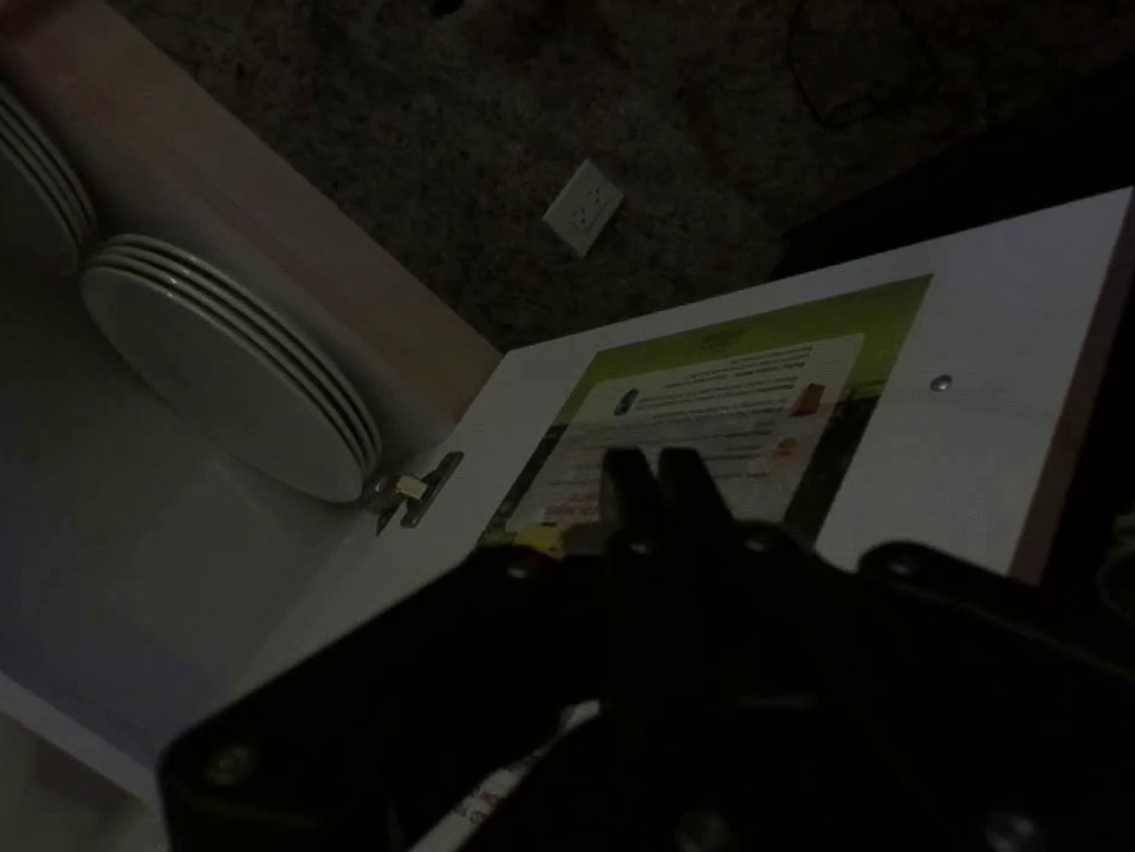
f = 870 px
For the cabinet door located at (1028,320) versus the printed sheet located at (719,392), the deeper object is the printed sheet.
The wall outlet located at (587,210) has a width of 7 centimeters.
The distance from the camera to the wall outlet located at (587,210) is 106 centimeters.
